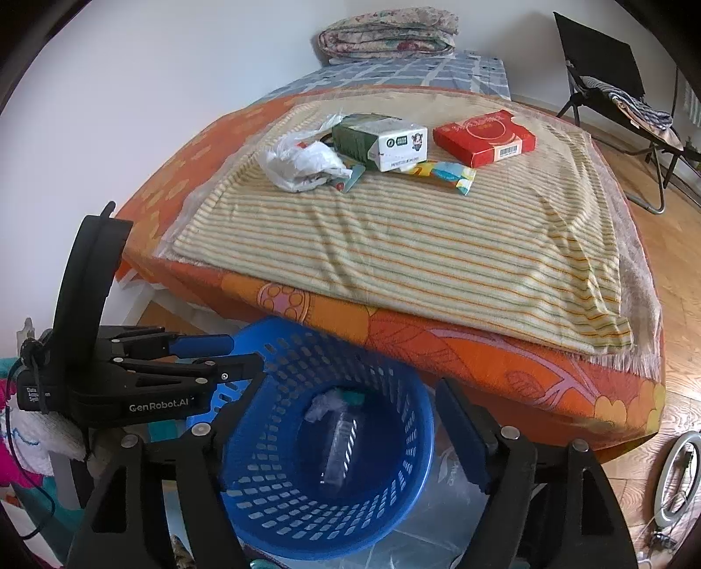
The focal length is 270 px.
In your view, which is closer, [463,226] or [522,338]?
[522,338]

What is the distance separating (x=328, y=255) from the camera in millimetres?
234

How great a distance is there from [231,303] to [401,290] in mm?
198

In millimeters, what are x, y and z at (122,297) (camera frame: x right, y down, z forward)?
(-792, -23, 676)

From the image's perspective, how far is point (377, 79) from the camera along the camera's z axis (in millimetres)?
660

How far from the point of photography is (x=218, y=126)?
0.674 meters

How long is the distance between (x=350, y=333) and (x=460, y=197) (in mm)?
173

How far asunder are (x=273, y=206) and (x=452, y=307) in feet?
0.728

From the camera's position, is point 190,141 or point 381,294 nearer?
point 381,294

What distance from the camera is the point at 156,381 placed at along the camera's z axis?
4.30 inches

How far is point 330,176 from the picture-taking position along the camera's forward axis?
26.7cm

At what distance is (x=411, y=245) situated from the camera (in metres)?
0.222

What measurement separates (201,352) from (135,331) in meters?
0.061

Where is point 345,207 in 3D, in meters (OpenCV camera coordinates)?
(-0.007, -0.097, 0.258)

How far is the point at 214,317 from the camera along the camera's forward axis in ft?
2.145

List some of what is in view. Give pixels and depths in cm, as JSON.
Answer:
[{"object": "striped cloth", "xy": [416, 246], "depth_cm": 22.1}, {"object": "orange bedspread", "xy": [504, 363], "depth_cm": 16.5}, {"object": "red box", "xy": [483, 138], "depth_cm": 25.5}, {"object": "crumpled white plastic bag", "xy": [302, 163], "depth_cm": 24.1}]

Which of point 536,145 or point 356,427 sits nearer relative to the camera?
point 536,145

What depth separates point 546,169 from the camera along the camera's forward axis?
0.248 metres
